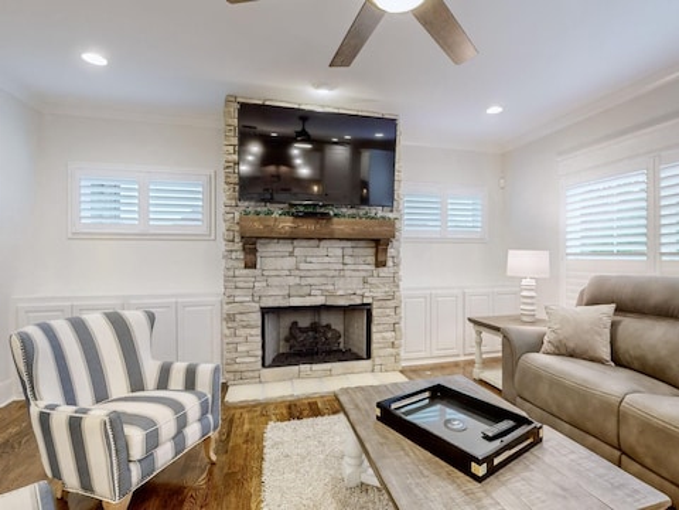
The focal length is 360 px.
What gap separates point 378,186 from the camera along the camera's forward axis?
11.9 feet

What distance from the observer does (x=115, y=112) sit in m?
3.73

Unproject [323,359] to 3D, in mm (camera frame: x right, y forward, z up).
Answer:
(-155, 3800, -1082)

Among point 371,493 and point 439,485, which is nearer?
point 439,485

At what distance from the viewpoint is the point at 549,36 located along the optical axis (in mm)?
2298

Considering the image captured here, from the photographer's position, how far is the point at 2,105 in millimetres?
3191

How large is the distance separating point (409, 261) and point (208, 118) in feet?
8.97

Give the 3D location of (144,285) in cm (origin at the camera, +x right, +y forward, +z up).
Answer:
(-194, 380, -31)

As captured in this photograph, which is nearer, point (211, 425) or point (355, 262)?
point (211, 425)

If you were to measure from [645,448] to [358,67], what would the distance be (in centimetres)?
296

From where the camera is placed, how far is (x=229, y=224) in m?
3.47

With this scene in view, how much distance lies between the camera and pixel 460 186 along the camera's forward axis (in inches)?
180

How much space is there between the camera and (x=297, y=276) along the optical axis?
3.64 metres

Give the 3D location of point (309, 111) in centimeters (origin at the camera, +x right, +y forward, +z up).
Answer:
(-27, 336, 132)

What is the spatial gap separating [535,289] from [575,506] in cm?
310

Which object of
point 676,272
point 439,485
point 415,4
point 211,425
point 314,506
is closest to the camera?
point 439,485

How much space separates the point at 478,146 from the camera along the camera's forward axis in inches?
181

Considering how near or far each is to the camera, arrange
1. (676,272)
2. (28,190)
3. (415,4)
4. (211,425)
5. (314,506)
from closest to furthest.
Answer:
(415,4) < (314,506) < (211,425) < (676,272) < (28,190)

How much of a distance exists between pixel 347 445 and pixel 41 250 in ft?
11.4

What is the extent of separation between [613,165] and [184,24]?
3622 mm

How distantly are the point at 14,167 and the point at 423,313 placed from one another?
4.12 metres

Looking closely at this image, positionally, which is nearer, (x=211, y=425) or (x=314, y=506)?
(x=314, y=506)

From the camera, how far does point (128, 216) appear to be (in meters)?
3.79
